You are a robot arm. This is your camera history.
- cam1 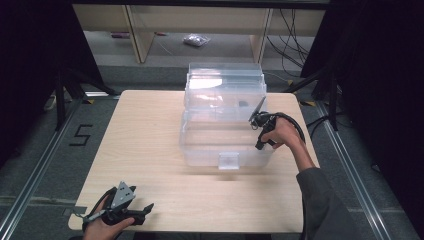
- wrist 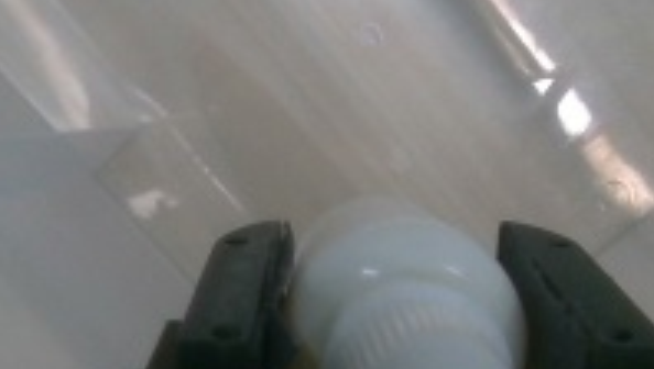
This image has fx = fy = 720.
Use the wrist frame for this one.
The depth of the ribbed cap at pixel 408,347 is 0.074 m.
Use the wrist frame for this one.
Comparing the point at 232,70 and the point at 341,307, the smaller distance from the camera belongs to the point at 341,307.
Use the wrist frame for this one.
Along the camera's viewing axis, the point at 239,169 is 0.168 m out.
